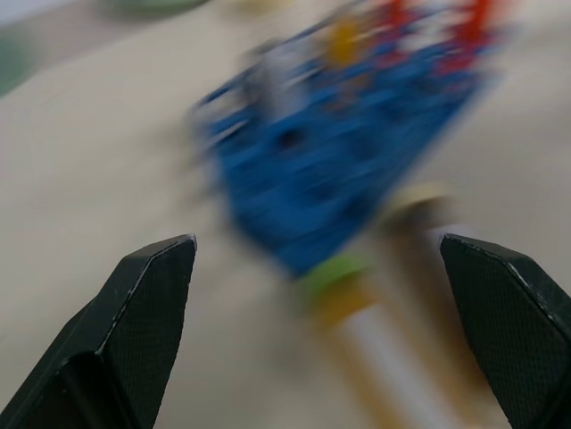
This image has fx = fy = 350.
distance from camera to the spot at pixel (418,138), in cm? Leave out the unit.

24.3

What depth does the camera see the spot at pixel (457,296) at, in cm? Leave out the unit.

9.5

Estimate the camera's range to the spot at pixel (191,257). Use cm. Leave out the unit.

9.8

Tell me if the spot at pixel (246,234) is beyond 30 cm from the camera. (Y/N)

N.

